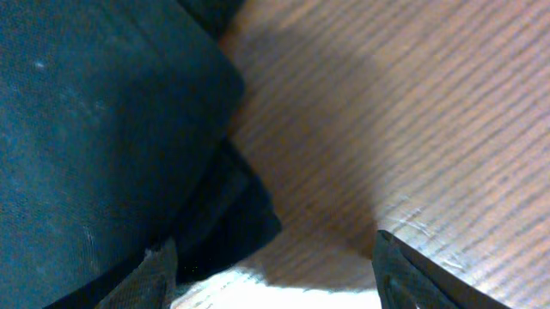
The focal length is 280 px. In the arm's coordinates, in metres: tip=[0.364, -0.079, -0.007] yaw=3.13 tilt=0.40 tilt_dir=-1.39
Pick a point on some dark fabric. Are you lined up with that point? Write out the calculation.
Dark fabric: at (121, 82)
Going straight down, the gripper lands at: (273, 248)
Offset right in the picture ≈ -0.052 m
Offset up in the picture ≈ 0.058 m
Picture right, in the arm's axes = (cos(yaw), sin(yaw)) = (cos(3.13), sin(3.13)) = (-1.000, 0.012)
Picture up, in the arm's axes = (-sin(yaw), cos(yaw)) = (-0.012, -1.000)
Move = offset right × picture right + offset up × picture up = -0.052 × (-1.000, 0.012) + 0.058 × (-0.012, -1.000) = (0.051, -0.059) m
New position = tip + move = (0.364, -0.079) + (0.051, -0.059) = (0.415, -0.138) m
Distance to move = √(0.051² + (-0.059)²) = 0.078 m
Lined up (within 0.02 m)? 0.078 ≥ 0.02, so no
